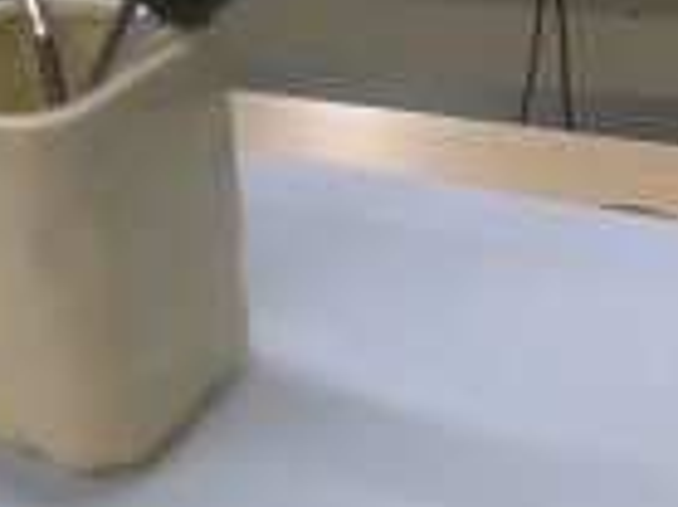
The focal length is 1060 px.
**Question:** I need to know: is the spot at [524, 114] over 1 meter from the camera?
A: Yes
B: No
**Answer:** A

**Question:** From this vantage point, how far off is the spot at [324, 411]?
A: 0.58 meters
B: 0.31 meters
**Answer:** B

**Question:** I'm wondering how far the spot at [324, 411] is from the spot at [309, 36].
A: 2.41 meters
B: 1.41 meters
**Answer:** B

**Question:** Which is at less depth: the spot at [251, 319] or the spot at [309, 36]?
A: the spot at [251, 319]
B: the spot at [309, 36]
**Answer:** A

